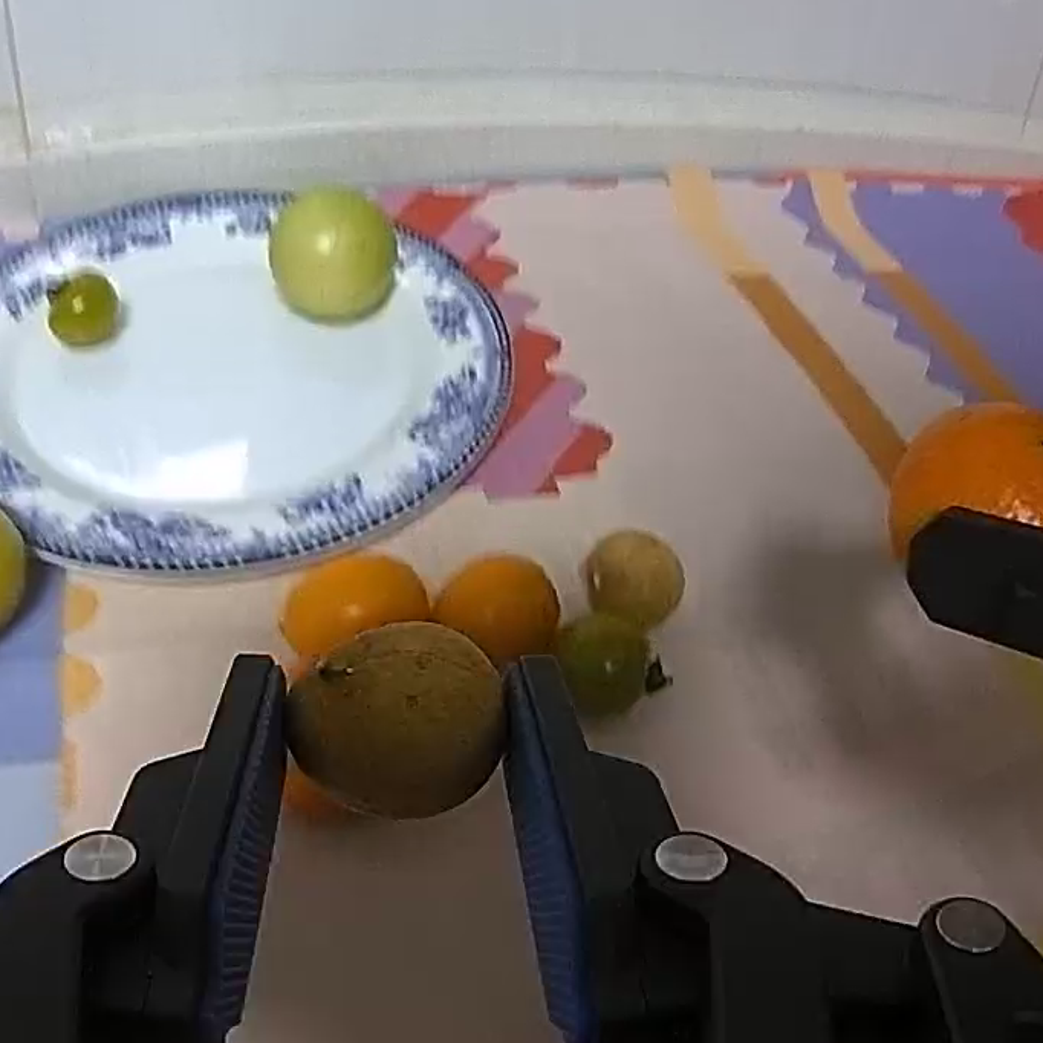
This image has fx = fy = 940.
Q1. If a pan meant to centre the blue-rimmed plate located at [230, 436] went the right way but far too far, which edge of the view would the blue-rimmed plate located at [230, 436] drift toward, left or right?
A1. right

Q2. In the picture, is moving to the blue-rimmed plate located at [230, 436] from the centre a move away from or towards the right edge?
A2. away from

